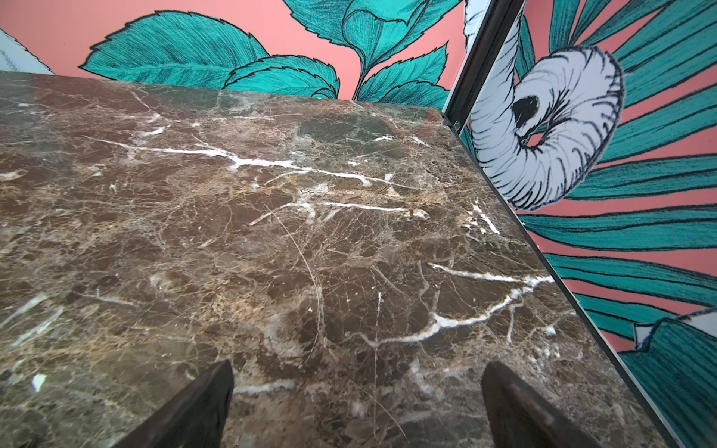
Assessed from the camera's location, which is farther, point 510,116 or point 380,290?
point 510,116

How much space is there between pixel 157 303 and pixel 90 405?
5.1 cm

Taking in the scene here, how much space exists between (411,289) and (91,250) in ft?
0.746

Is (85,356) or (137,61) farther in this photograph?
(137,61)

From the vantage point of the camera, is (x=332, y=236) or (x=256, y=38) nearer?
(x=332, y=236)

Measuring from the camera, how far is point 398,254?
0.212 m

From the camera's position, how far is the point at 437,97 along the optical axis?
42.9cm

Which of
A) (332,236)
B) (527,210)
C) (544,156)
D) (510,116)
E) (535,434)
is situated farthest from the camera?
(510,116)

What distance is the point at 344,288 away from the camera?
18.5 centimetres

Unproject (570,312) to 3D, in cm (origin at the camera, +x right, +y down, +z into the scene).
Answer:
(17.5, 6.3, 20.4)

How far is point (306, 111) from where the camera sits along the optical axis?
32.5 centimetres

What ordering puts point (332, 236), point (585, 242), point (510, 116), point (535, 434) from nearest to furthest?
point (535, 434), point (332, 236), point (585, 242), point (510, 116)

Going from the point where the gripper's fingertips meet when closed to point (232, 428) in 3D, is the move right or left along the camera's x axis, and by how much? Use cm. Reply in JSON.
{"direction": "left", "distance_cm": 6.2}

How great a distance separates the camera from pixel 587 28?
0.257m

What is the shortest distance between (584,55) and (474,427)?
1.125 feet

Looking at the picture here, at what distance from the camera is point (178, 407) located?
0.069 m

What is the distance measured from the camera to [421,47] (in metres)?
0.372

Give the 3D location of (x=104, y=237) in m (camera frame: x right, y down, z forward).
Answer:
(-0.180, 0.006, 0.180)

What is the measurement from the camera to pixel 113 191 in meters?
0.205

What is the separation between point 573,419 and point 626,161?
21.5 centimetres

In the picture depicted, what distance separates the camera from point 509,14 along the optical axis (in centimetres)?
33.7

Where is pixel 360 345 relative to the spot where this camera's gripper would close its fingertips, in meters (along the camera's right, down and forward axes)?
(0.004, 0.020, 0.069)

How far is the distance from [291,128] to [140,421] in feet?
0.878

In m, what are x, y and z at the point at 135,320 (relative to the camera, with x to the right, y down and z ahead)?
(-0.133, 0.051, 0.151)

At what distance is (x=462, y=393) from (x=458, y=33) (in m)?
0.428

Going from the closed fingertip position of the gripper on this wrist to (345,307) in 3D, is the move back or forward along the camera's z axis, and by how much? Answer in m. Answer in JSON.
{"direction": "forward", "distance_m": 0.082}

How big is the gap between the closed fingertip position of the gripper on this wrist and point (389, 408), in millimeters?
71
